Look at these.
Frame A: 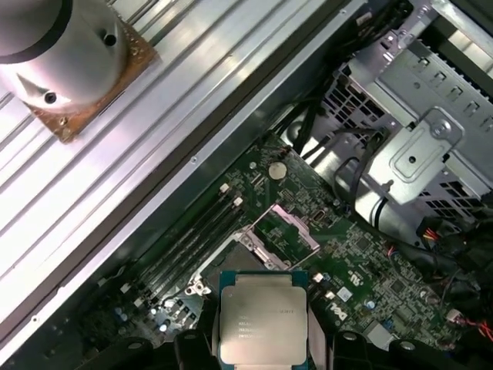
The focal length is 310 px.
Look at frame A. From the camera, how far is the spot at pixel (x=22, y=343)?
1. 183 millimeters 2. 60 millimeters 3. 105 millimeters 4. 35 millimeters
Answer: 1.
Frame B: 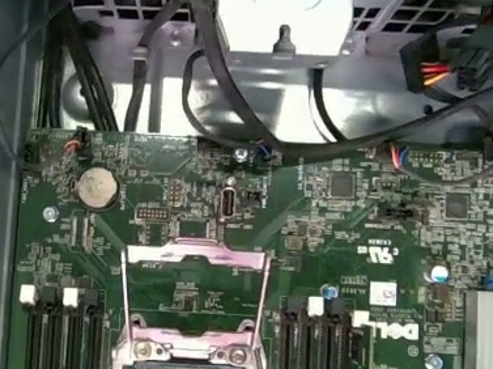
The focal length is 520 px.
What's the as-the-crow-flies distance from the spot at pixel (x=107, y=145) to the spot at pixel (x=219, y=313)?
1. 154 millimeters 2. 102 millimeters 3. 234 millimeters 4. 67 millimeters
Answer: 2.
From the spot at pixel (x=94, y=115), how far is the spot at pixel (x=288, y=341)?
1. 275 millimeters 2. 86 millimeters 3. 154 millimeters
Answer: 3.
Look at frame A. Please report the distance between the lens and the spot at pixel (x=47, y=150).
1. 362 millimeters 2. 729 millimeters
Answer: 1.
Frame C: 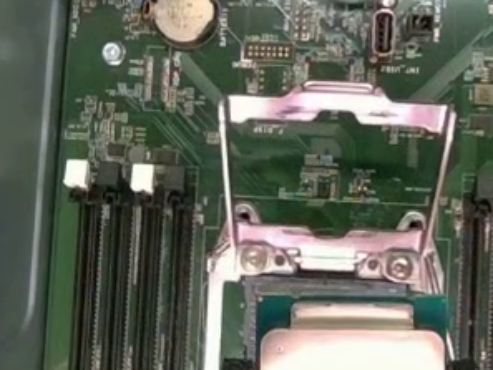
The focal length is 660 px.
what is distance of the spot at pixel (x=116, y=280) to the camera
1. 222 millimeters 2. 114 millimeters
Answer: 1.
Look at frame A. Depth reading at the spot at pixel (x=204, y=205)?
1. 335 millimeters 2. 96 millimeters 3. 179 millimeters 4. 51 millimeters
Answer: 1.
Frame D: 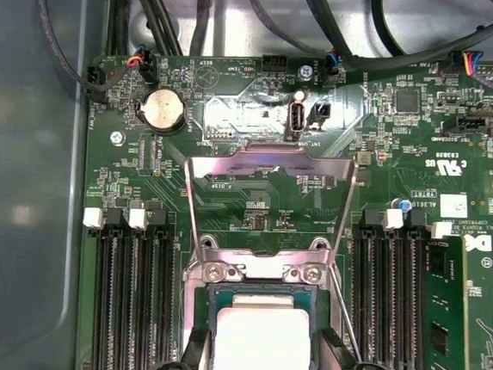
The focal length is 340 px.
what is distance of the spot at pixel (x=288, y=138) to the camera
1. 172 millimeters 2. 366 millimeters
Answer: 1.
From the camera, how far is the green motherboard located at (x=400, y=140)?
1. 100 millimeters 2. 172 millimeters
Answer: 2.
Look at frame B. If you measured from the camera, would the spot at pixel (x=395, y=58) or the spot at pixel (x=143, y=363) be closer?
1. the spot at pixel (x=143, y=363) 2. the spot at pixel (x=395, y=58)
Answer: 1.
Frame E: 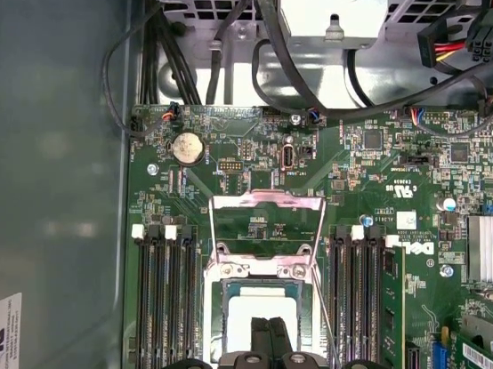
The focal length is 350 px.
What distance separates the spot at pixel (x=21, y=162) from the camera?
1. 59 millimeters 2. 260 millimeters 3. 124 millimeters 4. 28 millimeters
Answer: 3.
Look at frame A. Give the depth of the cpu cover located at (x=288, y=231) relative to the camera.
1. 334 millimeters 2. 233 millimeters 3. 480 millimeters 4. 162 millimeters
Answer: 1.
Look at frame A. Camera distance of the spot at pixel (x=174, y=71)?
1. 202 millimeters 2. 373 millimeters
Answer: 2.
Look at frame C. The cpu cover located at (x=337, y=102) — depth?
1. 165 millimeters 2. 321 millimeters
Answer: 1.
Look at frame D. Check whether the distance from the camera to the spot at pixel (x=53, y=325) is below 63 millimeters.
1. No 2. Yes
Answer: 1.
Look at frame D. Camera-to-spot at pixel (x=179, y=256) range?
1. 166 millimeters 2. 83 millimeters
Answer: 1.
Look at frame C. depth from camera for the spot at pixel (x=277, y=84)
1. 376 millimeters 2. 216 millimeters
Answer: 2.
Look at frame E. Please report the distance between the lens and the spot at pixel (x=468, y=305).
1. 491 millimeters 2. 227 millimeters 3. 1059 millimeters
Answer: 2.
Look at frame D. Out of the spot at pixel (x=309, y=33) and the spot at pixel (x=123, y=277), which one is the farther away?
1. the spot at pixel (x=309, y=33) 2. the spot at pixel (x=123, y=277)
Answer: 1.
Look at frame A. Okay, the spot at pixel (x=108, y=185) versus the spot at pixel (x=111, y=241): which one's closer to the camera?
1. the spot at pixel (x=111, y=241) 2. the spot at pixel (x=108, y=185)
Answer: 1.
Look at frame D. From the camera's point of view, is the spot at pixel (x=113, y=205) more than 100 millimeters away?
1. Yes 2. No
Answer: 1.
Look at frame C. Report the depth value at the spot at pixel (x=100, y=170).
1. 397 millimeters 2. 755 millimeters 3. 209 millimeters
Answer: 3.
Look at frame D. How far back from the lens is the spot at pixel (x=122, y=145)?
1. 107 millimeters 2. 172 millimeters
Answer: 2.
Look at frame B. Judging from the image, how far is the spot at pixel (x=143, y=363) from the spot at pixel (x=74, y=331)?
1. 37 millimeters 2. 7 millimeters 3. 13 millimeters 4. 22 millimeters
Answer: 1.
